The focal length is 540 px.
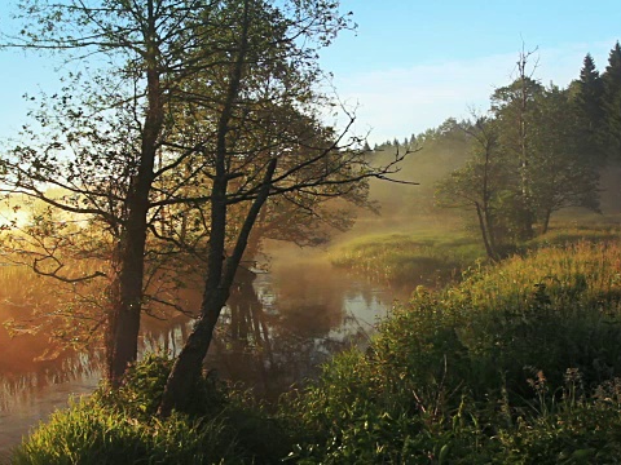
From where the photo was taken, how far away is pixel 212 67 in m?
9.82

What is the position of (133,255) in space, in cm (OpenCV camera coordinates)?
(-317, 41, 965)

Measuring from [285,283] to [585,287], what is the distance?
17.9 metres

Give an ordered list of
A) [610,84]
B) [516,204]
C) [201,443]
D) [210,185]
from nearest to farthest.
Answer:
[201,443] < [210,185] < [516,204] < [610,84]

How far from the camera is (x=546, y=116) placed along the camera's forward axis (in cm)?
4984

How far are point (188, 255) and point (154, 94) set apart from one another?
3.28 m

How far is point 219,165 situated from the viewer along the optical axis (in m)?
7.77

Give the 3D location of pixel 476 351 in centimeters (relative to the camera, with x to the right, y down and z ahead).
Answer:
(261, 188, 844)

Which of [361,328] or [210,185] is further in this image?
[210,185]

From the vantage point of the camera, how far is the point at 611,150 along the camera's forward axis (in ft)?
215

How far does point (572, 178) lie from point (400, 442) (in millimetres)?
37593

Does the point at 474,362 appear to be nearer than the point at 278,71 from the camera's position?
Yes

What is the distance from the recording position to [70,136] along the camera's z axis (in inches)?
361

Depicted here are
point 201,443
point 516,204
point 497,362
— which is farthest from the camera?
point 516,204

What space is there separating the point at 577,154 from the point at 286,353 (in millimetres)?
54675

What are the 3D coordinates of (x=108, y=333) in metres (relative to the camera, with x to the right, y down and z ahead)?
(-3.71, 1.86, 9.86)

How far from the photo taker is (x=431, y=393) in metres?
7.84

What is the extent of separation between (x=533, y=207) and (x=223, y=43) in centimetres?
2775

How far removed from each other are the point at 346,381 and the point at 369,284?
18232 millimetres

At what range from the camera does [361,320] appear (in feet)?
61.1

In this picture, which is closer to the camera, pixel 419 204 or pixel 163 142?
pixel 163 142

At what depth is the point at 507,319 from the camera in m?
9.41

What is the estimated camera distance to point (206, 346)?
23.3ft
